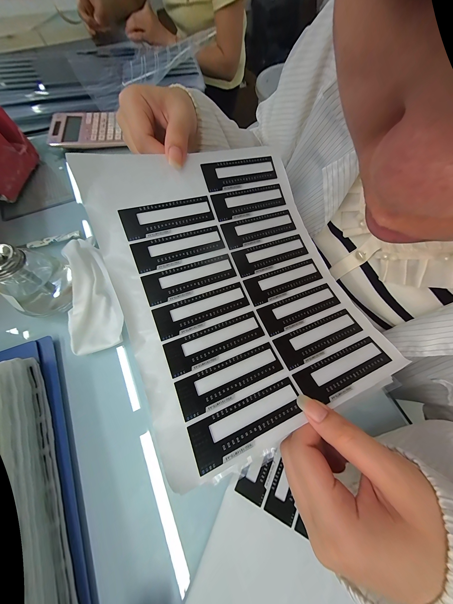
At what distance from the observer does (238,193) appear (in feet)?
0.70

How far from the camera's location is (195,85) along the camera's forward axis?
0.45 m

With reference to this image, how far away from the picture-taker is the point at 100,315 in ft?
0.85

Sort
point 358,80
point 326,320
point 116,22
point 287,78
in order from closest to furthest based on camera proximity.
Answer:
point 358,80, point 326,320, point 287,78, point 116,22

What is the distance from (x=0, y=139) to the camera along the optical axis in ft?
1.03

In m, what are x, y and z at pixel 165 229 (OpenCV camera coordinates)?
(-0.059, -0.070, 0.190)

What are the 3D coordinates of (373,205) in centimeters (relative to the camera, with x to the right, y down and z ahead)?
(6.8, -4.5, 9.1)

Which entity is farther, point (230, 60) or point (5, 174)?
point (230, 60)

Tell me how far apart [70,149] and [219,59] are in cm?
63.7

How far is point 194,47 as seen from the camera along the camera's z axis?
0.46 meters

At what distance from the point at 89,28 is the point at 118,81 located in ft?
1.28

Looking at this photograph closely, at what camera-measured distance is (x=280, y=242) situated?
0.717 ft

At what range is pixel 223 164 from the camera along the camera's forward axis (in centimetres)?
21.0

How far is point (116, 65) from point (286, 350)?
2.286 feet

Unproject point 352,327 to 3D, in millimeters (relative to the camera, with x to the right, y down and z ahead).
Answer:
(122, 24, 189)

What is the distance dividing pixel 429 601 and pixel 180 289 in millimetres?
224

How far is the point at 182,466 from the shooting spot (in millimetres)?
126

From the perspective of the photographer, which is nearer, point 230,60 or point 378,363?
point 378,363

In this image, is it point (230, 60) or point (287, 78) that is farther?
point (230, 60)

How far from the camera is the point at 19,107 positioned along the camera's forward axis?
1.340 ft

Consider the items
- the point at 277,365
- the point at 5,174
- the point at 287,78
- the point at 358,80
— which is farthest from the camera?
the point at 5,174

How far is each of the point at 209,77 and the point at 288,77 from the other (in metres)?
0.67

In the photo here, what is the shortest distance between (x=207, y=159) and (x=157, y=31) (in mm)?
800
